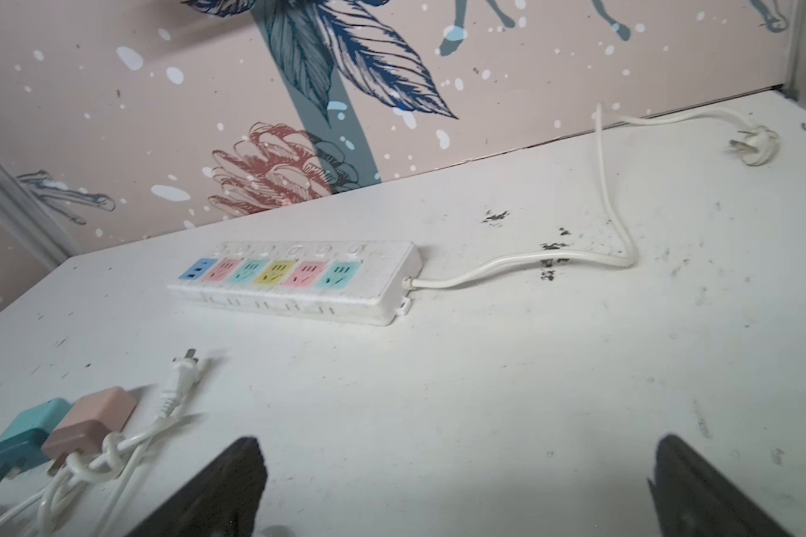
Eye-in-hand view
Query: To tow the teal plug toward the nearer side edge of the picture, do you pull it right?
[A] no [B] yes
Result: A
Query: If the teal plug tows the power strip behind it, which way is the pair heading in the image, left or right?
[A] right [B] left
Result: B
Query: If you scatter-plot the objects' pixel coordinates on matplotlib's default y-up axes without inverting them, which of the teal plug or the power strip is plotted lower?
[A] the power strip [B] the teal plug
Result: A
